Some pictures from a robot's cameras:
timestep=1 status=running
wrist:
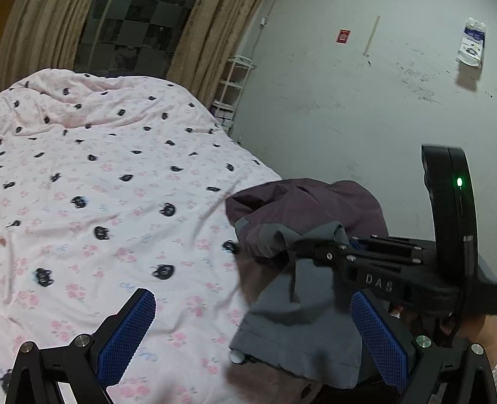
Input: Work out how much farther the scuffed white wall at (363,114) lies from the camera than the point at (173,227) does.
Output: 0.86 metres
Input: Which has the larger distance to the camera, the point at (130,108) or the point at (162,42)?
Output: the point at (162,42)
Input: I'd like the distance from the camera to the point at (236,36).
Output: 1.81 metres
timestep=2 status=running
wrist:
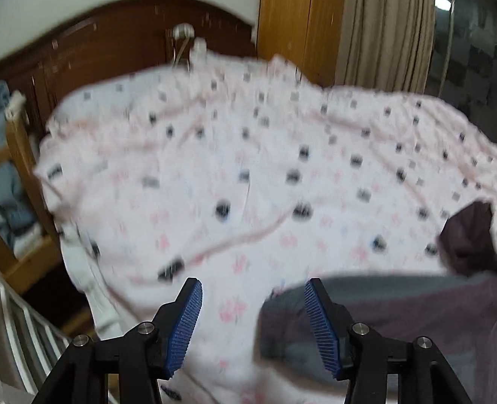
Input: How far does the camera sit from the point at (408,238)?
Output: 0.30 metres
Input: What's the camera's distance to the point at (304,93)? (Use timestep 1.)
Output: 1.55 metres
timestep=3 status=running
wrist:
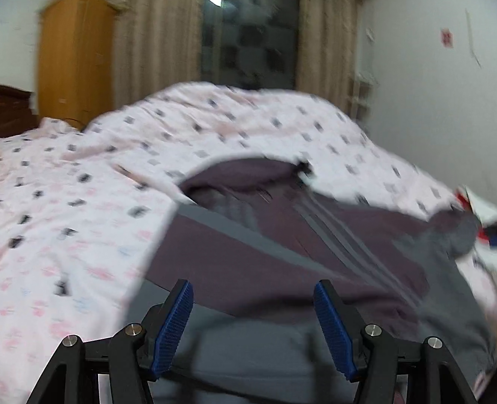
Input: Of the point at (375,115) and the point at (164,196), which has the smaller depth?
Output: the point at (164,196)
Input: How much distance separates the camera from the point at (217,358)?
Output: 0.13 metres
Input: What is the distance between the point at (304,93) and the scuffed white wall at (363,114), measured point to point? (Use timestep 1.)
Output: 0.50 metres
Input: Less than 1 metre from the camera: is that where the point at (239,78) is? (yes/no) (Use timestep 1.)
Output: no
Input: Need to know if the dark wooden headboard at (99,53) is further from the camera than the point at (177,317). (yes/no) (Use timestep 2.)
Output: yes
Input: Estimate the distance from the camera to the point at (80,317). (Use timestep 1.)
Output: 0.18 metres
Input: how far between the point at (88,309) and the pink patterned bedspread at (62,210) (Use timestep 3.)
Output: 0.29 metres
